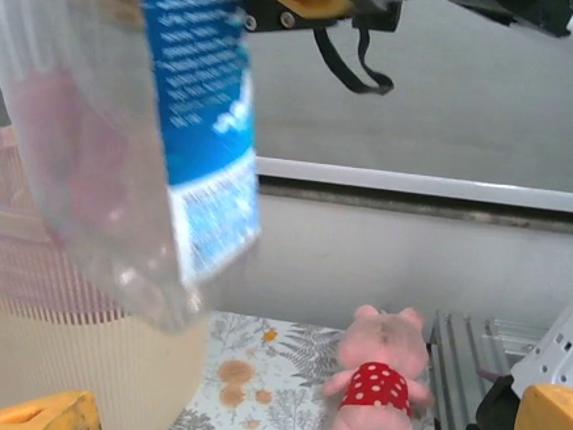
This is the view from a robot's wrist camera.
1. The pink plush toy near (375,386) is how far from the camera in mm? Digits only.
564
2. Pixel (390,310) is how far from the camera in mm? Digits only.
882
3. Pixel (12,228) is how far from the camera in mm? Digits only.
386
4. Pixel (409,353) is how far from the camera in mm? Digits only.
624
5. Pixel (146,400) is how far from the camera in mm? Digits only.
507
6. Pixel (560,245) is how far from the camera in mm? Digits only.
785
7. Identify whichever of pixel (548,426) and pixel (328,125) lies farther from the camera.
pixel (328,125)
